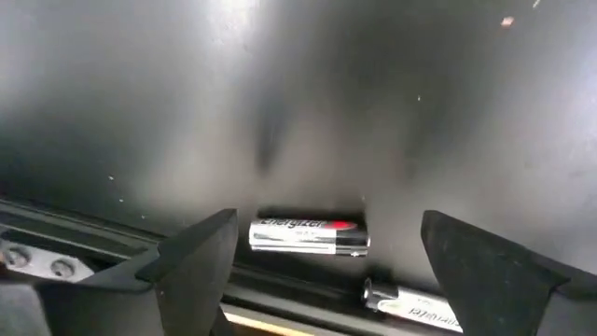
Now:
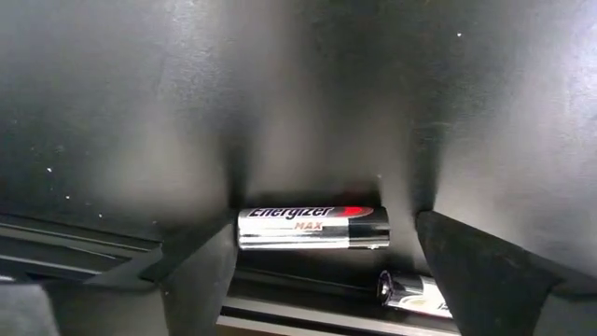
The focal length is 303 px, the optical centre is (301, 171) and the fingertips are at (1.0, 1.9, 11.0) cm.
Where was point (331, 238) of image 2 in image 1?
[322, 245]
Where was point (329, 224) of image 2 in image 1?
[321, 234]
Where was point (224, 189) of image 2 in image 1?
[244, 202]
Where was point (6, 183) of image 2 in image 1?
[73, 185]
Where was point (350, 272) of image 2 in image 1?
[339, 277]
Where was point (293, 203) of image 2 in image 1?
[297, 215]
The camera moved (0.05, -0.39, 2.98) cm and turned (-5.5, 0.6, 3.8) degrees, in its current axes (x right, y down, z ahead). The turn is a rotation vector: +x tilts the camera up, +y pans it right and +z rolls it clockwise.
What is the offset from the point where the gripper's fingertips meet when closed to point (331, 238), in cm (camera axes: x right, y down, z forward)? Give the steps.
Same point in image 1: (322, 245)
Lens distortion: small
Without the rotation = (322, 245) rotated by (5.5, -0.6, -3.8) degrees = (322, 213)
Disparity in y = 213 - 238 = -25 px
Pixels from centre = 213 - 171 = 42 px
Depth = (focal length · move down - pixels from centre · move ahead) / disparity = (303 · (-0.39) - 42 · 2.98) / (-25) = (-118.17 - 125.16) / (-25) = -243.33 / (-25) = 9.7 cm
Right of the camera = (x - centre x) · depth / focal length = (331 - 301) · 9.7 / 303 = 1.0 cm
Down from the camera = (y - centre y) · depth / focal length = (238 - 171) · 9.7 / 303 = 2.1 cm
From the fingertips = (right, down, depth) - fingertips = (1.0, 2.1, 9.7) - (1.0, 1.9, 11.0) = (0.0, 0.2, -1.3) cm
Between the fingers? yes
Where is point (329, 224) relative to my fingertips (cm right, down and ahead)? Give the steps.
Same point in image 1: (321, 234)
Lens distortion: small
Without the rotation = (321, 234) rotated by (5.5, -0.6, -3.8) degrees = (321, 203)
Disparity in y = 203 - 224 = -21 px
Pixels from centre = 203 - 171 = 32 px
Depth = (focal length · move down - pixels from centre · move ahead) / disparity = (303 · (-0.39) - 32 · 2.98) / (-21) = (-118.17 - 95.36) / (-21) = -213.53 / (-21) = 10.2 cm
Right of the camera = (x - centre x) · depth / focal length = (329 - 301) · 10.2 / 303 = 0.9 cm
Down from the camera = (y - centre y) · depth / focal length = (224 - 171) · 10.2 / 303 = 1.8 cm
From the fingertips = (right, down, depth) - fingertips = (0.9, 1.8, 10.2) - (1.0, 1.9, 11.0) = (-0.1, -0.1, -0.8) cm
Between the fingers? yes
